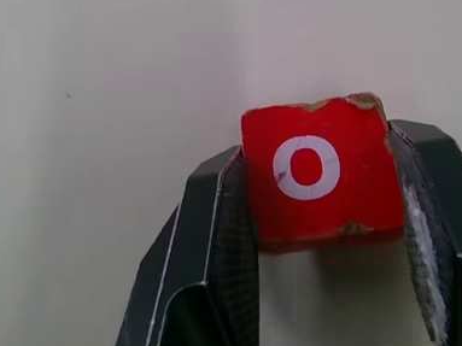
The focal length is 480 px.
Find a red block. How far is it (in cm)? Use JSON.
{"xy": [323, 188], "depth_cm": 9.7}
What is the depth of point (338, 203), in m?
0.10
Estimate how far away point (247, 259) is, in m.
0.09
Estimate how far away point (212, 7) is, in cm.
13.2
